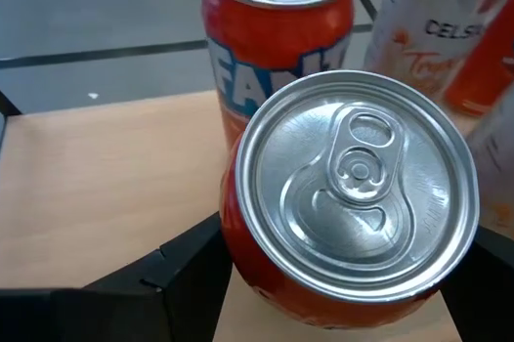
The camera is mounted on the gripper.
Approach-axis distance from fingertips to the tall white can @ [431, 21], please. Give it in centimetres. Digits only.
6.7
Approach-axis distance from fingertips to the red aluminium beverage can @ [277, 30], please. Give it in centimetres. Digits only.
3.1
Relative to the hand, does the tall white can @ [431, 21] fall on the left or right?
right
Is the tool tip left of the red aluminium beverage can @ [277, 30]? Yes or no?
no
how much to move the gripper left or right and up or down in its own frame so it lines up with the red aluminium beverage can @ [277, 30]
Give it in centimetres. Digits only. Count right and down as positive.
(-2.0, -6.3)
